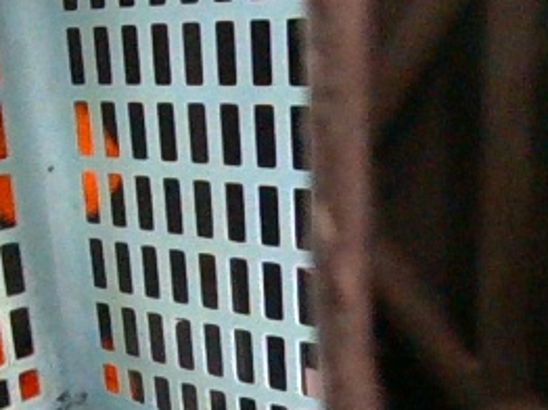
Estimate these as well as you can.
**Question:** What's the distance from my viewpoint to the spot at (70,327)?
**Answer:** approx. 35.0 centimetres

**Question:** Find the distance between the spot at (36,373) and the camera.
**Answer:** approx. 34.7 centimetres

**Question:** From this vantage point, how far off is the spot at (1,252)?
**Answer:** approx. 33.1 centimetres

**Question:** Find the distance between the spot at (189,172) and the camera.
**Answer:** approx. 29.9 centimetres

**Question:** How far away does the spot at (9,365) sit from the point where this was shot?
**Answer:** approx. 34.0 centimetres

